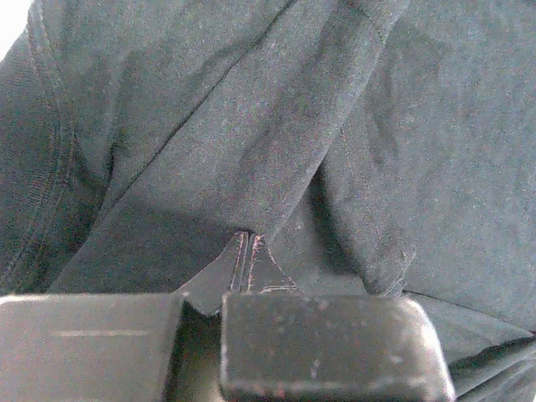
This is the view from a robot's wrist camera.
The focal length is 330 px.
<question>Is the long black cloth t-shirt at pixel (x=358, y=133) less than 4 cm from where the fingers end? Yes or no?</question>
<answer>no</answer>
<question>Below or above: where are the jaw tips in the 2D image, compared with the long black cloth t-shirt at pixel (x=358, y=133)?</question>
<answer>below</answer>
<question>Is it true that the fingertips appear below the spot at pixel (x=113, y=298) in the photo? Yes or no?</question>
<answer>no</answer>
